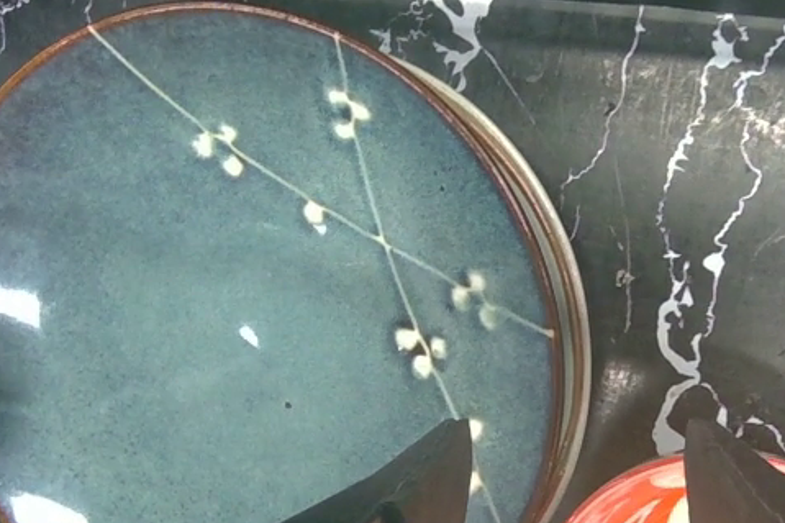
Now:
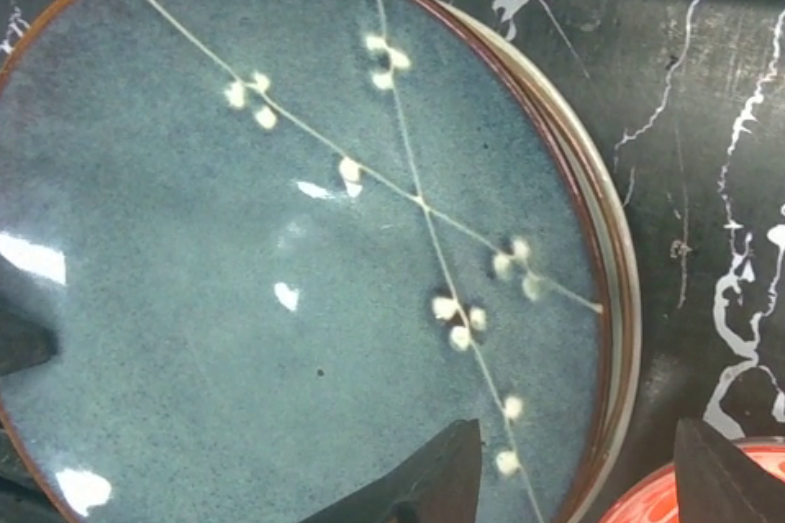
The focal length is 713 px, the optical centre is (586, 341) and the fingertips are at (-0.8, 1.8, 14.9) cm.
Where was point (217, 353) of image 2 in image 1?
[185, 390]
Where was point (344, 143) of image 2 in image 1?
[309, 188]
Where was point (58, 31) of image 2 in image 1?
[30, 89]
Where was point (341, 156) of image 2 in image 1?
[306, 200]
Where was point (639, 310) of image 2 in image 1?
[588, 336]
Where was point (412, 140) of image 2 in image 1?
[373, 184]
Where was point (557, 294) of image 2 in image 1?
[512, 322]
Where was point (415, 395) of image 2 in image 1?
[380, 423]
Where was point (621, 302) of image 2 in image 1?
[571, 328]
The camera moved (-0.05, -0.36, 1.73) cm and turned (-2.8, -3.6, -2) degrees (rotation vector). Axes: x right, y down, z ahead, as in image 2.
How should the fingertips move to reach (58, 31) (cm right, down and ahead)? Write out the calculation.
Match in image 1: (30, 89)
Lens distortion: small
Without the rotation = (30, 89) rotated by (2.8, 3.6, 2) degrees = (99, 43)
Disparity in x = 99 - 58 = 41 px
Pixels from centre = 99 - 586 = -487 px
Depth = (focal length · move right - pixels from centre · move ahead) / disparity = (713 · (-0.05) - (-487) · 1.73) / 41 = (-35.65 - (-842.51)) / 41 = 806.86 / 41 = 19.7 cm
Right of the camera ≈ -14.8 cm
Down from the camera ≈ -8.7 cm
Offset = (right, down, depth) - fingertips = (-14.8, -8.7, 19.7) - (-0.8, 1.8, 14.9) = (-14.0, -10.5, 4.8) cm
If I closed now, would that point be between the fingertips? no
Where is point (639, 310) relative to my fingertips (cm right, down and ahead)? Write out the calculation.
Match in image 1: (588, 336)
Lens distortion: small
Without the rotation = (588, 336) rotated by (2.8, 3.6, 2) degrees = (634, 302)
Disparity in y = 302 - 310 = -8 px, too small to triangulate
Depth ≈ 22.4 cm
Right of the camera = (x - centre x) · depth / focal length = (639 - 586) · 22.4 / 713 = 1.7 cm
Down from the camera = (y - centre y) · depth / focal length = (310 - 341) · 22.4 / 713 = -1.0 cm
Offset = (right, down, depth) - fingertips = (1.7, -1.0, 22.4) - (-0.8, 1.8, 14.9) = (2.5, -2.8, 7.5) cm
If I closed now, would that point be between the fingertips? no
